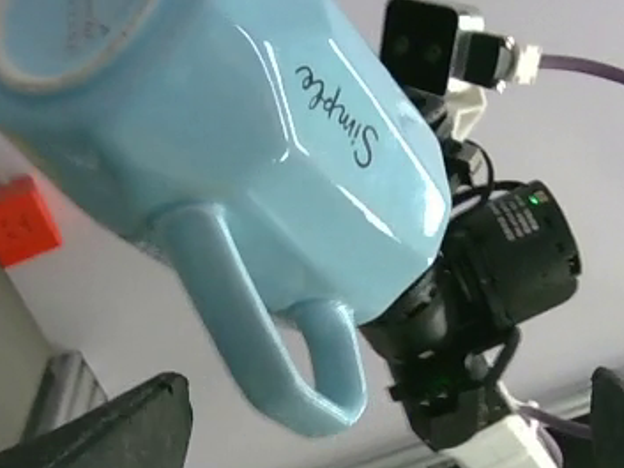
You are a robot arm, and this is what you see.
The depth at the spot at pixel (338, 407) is 0.172 m.
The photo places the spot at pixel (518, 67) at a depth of 0.344 m.
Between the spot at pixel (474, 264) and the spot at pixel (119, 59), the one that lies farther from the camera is the spot at pixel (474, 264).
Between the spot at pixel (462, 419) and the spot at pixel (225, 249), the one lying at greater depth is the spot at pixel (462, 419).
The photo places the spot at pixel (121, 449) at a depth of 0.114 m.
